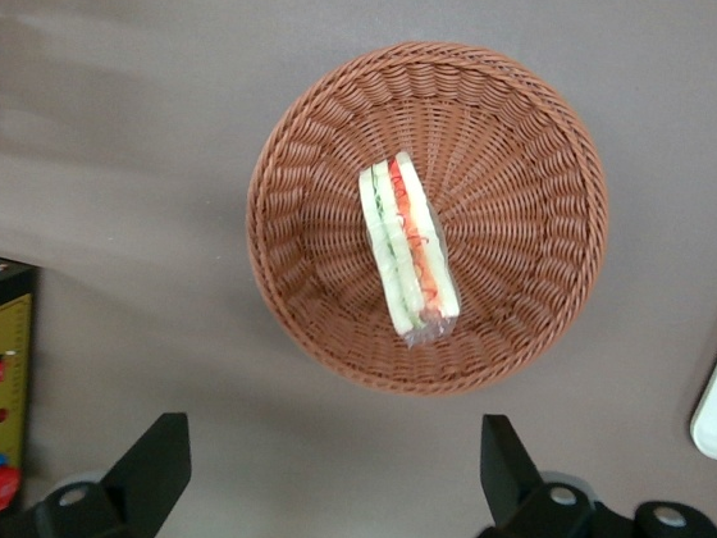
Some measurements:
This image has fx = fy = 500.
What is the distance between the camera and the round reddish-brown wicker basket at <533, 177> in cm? 42.6
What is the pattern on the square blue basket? The basket is round and brown, not square and blue.
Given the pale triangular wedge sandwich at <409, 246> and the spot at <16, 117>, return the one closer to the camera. pale triangular wedge sandwich at <409, 246>
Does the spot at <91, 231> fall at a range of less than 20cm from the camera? no
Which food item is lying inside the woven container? A wrapped sandwich
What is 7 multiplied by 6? 42
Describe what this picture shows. A robot gripper's black fingers reach in above a grey surface holding a round wicker basket with a wrapped white-bread sandwich in it, with other objects partly visible at the left and right edges.
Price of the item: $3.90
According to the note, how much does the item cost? The item costs $3.90.
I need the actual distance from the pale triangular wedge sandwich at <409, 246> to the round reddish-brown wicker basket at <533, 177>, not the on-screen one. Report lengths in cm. 14.3
